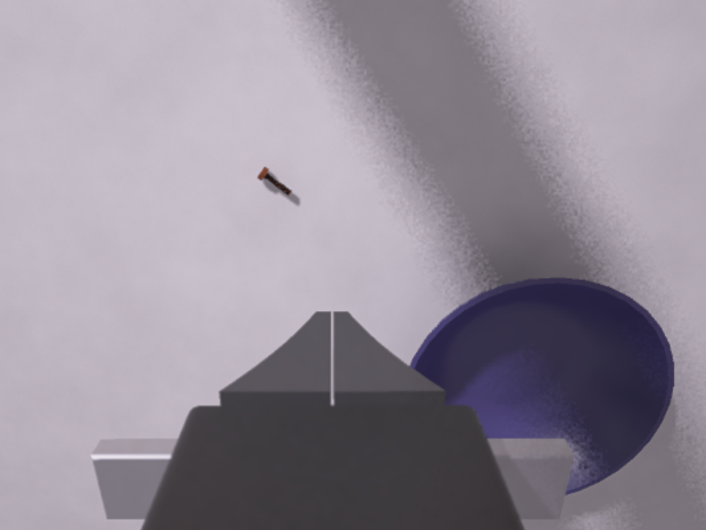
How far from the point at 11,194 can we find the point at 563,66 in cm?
29.8

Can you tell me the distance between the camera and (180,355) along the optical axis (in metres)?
0.296

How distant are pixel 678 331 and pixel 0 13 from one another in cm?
40.8

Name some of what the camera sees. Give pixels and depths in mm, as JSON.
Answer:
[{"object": "bolt", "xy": [273, 180], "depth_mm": 252}, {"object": "bowl", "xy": [556, 369], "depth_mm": 302}]

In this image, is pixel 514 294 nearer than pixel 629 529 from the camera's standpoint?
Yes

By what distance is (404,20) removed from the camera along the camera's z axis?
23.1 centimetres

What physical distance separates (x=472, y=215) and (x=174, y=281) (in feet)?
0.573

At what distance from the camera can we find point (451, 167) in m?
0.258

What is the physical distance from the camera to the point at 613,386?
0.955ft

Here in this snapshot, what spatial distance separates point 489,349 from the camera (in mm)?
296

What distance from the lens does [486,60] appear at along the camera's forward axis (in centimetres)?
23.9

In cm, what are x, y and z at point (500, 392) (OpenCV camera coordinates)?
(9.2, 8.0, 30.8)

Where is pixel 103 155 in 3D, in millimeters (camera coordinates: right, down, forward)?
(-133, -58, 249)

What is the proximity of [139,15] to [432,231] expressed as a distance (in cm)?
18.5

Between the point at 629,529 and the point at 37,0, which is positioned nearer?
the point at 37,0

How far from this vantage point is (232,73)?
0.236m

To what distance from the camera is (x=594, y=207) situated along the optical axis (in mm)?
269
